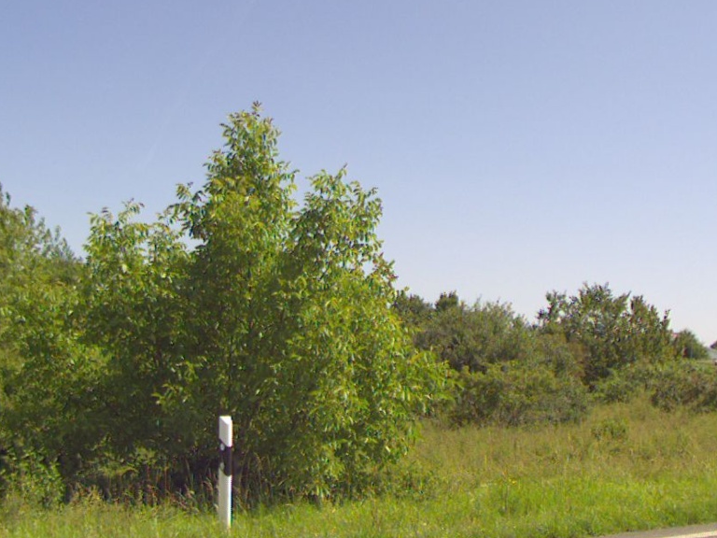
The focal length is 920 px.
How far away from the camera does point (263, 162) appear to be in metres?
11.7

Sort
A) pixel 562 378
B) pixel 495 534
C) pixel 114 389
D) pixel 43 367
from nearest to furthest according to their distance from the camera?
pixel 495 534, pixel 114 389, pixel 43 367, pixel 562 378

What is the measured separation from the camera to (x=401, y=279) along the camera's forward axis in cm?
1129

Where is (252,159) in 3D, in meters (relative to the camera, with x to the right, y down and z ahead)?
(-1.37, -1.33, 11.80)

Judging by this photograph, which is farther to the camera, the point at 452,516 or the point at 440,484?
the point at 440,484

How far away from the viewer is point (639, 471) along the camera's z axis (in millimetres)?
13199

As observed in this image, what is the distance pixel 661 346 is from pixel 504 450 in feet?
140

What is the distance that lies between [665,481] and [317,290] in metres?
5.33

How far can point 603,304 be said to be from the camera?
185 feet

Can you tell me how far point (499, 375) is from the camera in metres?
27.5

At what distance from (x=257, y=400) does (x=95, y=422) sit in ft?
6.82

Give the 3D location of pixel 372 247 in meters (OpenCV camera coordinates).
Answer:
(0.14, -0.23, 10.81)

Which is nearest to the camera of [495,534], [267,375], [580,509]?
[495,534]

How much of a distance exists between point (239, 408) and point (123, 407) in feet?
7.57

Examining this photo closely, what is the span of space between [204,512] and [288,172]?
4.62 meters

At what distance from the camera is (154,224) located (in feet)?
44.7

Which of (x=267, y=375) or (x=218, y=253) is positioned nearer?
(x=267, y=375)

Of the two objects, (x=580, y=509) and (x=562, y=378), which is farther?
(x=562, y=378)

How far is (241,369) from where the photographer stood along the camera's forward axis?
11.6 meters

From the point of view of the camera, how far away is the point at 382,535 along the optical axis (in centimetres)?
793

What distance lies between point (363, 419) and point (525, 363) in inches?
711

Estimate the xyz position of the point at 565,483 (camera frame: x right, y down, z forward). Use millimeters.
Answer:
(2574, 2582, 11579)

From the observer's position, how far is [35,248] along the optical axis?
29084mm
